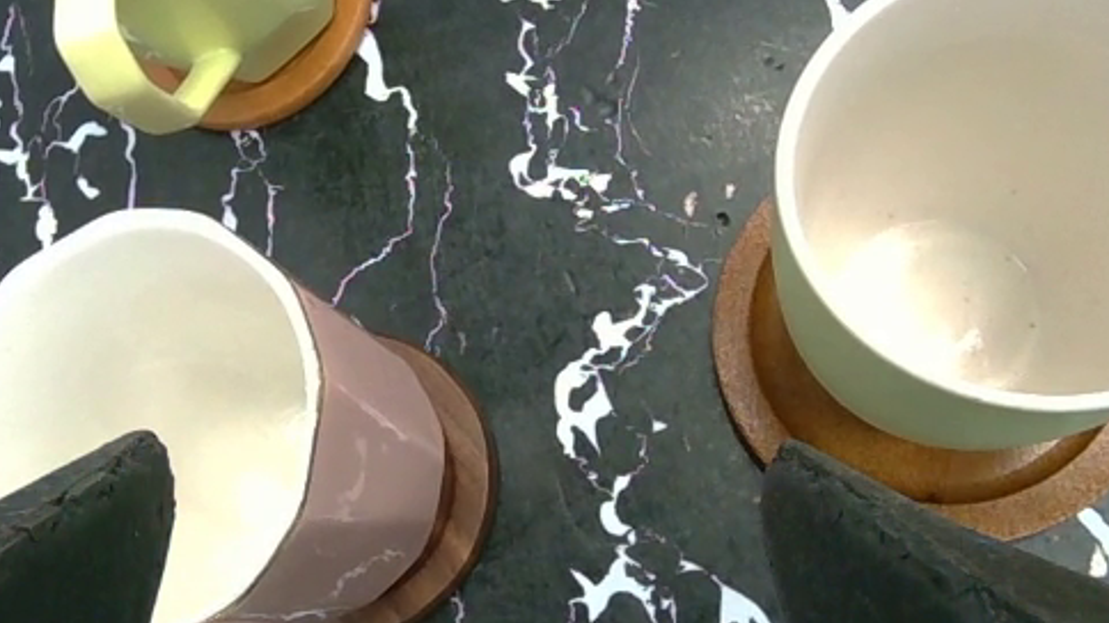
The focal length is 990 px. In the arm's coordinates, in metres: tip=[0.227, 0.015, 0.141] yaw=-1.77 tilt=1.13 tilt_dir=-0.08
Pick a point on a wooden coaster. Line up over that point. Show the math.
Wooden coaster: pixel (1013, 491)
Going straight down, the gripper lands at: (586, 511)
Gap right in the picture ≈ 0.106 m
Gap up in the picture ≈ 0.002 m
Picture right, in the arm's axes = (cos(yaw), sin(yaw)) = (cos(-1.77), sin(-1.77)) = (-0.198, -0.980)
Picture up, in the arm's axes = (-sin(yaw), cos(yaw)) = (0.980, -0.198)
Move = gap right × picture right + gap up × picture up = 0.106 × (-0.198, -0.980) + 0.002 × (0.980, -0.198) = (-0.019, -0.104) m
Goal = tip + move = (0.227, 0.015) + (-0.019, -0.104) = (0.208, -0.089) m
Length of the move = √((-0.019)² + (-0.104)²) = 0.106 m
Lined up before moving (within 0.02 m)? 0.106 ≥ 0.02, so no
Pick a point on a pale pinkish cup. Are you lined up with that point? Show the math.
Pale pinkish cup: pixel (143, 330)
Going straight down, the gripper lands at: (586, 511)
Gap right in the picture ≈ -0.080 m
Gap up in the picture ≈ 0.033 m
Picture right, in the arm's axes = (cos(yaw), sin(yaw)) = (cos(-1.77), sin(-1.77)) = (-0.198, -0.980)
Picture up, in the arm's axes = (-sin(yaw), cos(yaw)) = (0.980, -0.198)
Move = gap right × picture right + gap up × picture up = -0.080 × (-0.198, -0.980) + 0.033 × (0.980, -0.198) = (0.048, 0.072) m
Goal = tip + move = (0.227, 0.015) + (0.048, 0.072) = (0.275, 0.087) m
Length of the move = √(0.048² + 0.072²) = 0.087 m
Lined up (within 0.02 m)? 0.087 ≥ 0.02, so no
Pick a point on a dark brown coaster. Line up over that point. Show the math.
Dark brown coaster: pixel (466, 509)
Going straight down, the gripper lands at: (586, 511)
Gap right in the picture ≈ -0.033 m
Gap up in the picture ≈ 0.001 m
Picture right, in the arm's axes = (cos(yaw), sin(yaw)) = (cos(-1.77), sin(-1.77)) = (-0.198, -0.980)
Picture up, in the arm's axes = (-sin(yaw), cos(yaw)) = (0.980, -0.198)
Move = gap right × picture right + gap up × picture up = -0.033 × (-0.198, -0.980) + 0.001 × (0.980, -0.198) = (0.008, 0.032) m
Goal = tip + move = (0.227, 0.015) + (0.008, 0.032) = (0.235, 0.047) m
Length of the move = √(0.008² + 0.032²) = 0.033 m
Lined up before moving (within 0.02 m)? 0.033 ≥ 0.02, so no
